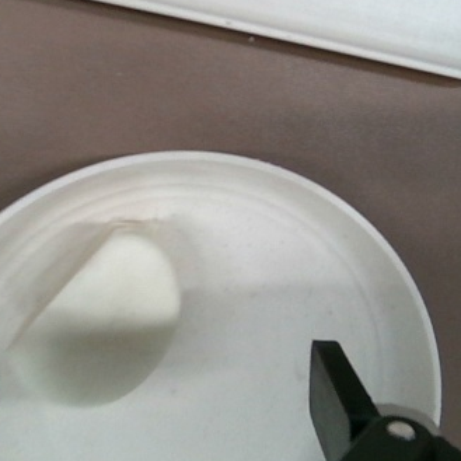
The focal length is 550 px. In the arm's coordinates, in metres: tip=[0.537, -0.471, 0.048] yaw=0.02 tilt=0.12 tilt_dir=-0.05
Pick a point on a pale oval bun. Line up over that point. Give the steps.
Pale oval bun: at (114, 306)
Going straight down, the gripper lands at: (146, 334)
Offset right in the picture ≈ -0.011 m
Offset up in the picture ≈ 0.012 m
Picture right, in the arm's axes = (cos(yaw), sin(yaw)) = (cos(0.02), sin(0.02)) = (1.000, 0.020)
Picture up, in the arm's axes = (-sin(yaw), cos(yaw)) = (-0.020, 1.000)
Move = offset right × picture right + offset up × picture up = -0.011 × (1.000, 0.020) + 0.012 × (-0.020, 1.000) = (-0.011, 0.012) m
New position = tip + move = (0.537, -0.471) + (-0.011, 0.012) = (0.526, -0.459) m
Length of the move = √((-0.011)² + 0.012²) = 0.016 m
Lined up already (within 0.02 m)? 0.016 < 0.02, so yes
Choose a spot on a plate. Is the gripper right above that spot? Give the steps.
Plate: at (370, 271)
Going straight down, the gripper lands at: (146, 334)
Offset right in the picture ≈ 0.082 m
Offset up in the picture ≈ 0.020 m
Picture right, in the arm's axes = (cos(yaw), sin(yaw)) = (cos(0.02), sin(0.02)) = (1.000, 0.020)
Picture up, in the arm's axes = (-sin(yaw), cos(yaw)) = (-0.020, 1.000)
Move = offset right × picture right + offset up × picture up = 0.082 × (1.000, 0.020) + 0.020 × (-0.020, 1.000) = (0.082, 0.022) m
New position = tip + move = (0.537, -0.471) + (0.082, 0.022) = (0.619, -0.449) m
Length of the move = √(0.082² + 0.022²) = 0.085 m
Lined up (within 0.02 m)? 0.085 ≥ 0.02, so no
